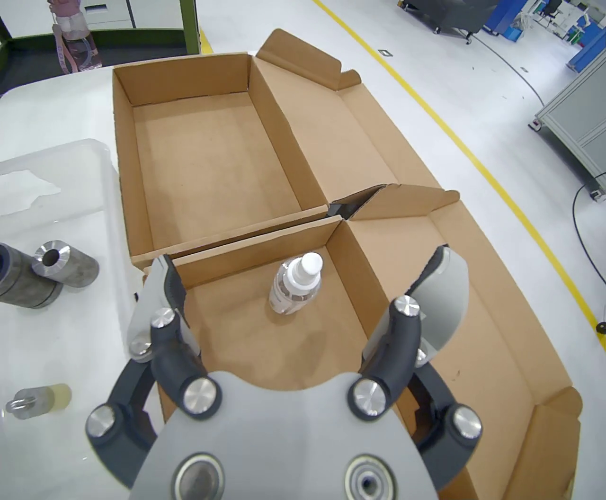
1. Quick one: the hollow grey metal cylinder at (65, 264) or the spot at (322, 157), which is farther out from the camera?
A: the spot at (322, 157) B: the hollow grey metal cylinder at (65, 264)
A
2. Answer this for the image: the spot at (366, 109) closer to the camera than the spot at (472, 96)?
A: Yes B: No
A
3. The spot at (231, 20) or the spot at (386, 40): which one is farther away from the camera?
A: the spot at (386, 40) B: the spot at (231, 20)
A
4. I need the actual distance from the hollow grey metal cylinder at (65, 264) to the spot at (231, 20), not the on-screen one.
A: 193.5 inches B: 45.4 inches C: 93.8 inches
C
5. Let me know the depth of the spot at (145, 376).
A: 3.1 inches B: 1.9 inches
A
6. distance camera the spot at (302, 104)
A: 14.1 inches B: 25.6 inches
A
